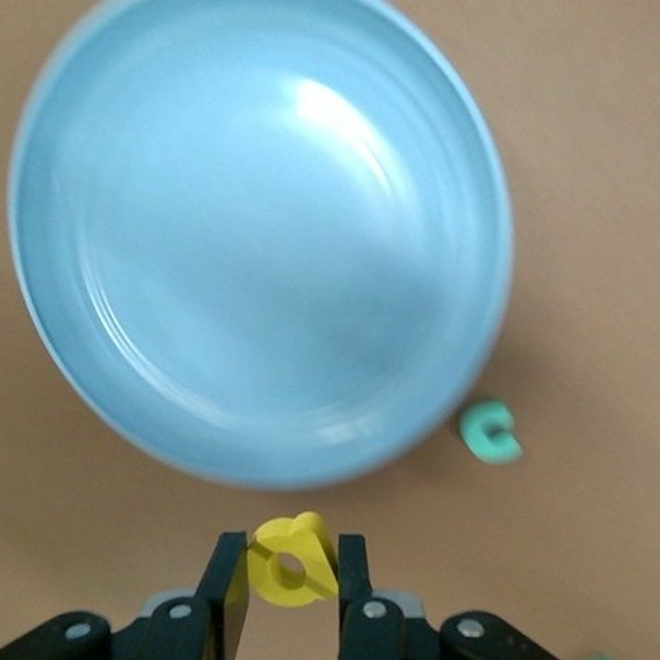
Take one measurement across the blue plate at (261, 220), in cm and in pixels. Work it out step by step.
True span ≈ 20.1 cm
Edges: (13, 244), (511, 244)
Apparent span = 511 − 13 = 498 px
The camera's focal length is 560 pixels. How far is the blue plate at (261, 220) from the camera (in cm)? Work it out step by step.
Depth = focal length × true span / apparent span = 560 × 20.1 / 498 = 22.6 cm
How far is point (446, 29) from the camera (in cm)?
20.6
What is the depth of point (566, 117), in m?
0.21
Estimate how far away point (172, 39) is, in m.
0.21
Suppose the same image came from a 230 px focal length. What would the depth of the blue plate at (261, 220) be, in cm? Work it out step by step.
Depth = focal length × true span / apparent span = 230 × 20.1 / 498 = 9.3 cm
